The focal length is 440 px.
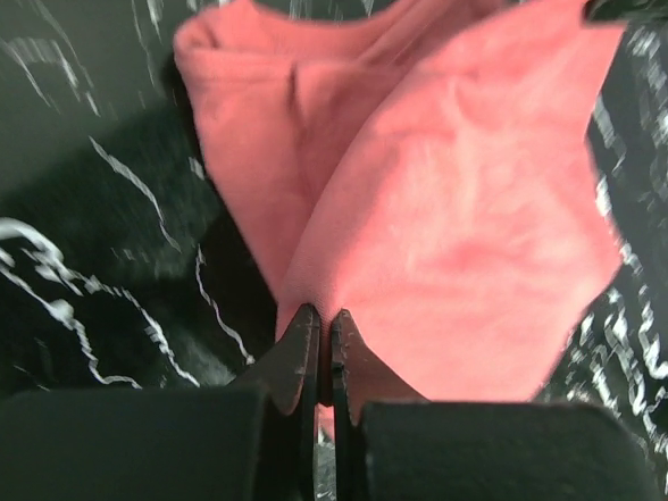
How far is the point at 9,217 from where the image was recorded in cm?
16.3

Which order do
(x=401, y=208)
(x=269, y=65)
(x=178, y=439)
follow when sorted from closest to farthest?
1. (x=178, y=439)
2. (x=401, y=208)
3. (x=269, y=65)

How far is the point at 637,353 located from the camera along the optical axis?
381 mm

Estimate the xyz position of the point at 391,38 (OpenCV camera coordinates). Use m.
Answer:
(0.030, -0.110, 0.231)

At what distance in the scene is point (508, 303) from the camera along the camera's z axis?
8.88 inches

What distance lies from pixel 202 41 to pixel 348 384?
16.9cm

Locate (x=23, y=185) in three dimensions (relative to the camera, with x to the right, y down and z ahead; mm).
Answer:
(-117, -24, 165)

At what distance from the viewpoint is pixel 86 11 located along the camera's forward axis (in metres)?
0.17

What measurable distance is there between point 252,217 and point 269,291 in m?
0.04

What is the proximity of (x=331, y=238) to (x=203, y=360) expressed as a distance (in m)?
0.09

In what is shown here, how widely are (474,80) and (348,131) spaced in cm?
6.1

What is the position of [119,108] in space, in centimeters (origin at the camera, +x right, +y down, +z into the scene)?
(-8.8, -5.8, 18.1)

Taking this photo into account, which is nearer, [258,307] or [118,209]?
[118,209]

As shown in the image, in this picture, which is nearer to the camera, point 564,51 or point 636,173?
point 564,51

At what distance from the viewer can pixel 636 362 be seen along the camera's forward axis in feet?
1.25

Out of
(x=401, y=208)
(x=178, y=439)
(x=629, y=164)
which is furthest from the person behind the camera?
(x=629, y=164)

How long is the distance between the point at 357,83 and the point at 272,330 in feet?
0.42

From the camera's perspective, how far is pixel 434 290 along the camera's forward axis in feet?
0.66

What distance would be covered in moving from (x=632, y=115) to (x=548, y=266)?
0.733 feet

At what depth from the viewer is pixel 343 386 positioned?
0.08m

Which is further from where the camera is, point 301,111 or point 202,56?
point 301,111

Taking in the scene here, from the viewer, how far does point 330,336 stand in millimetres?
115

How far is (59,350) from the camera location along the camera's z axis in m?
0.17
